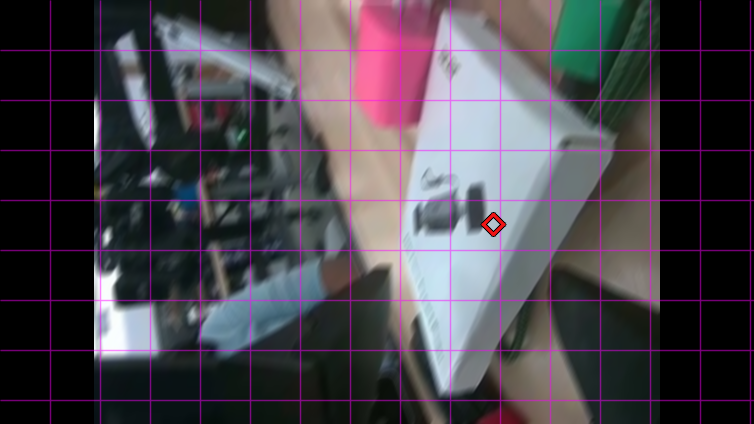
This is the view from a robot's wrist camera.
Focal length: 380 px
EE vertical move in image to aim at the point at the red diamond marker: up
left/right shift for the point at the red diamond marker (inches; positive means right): 0.2
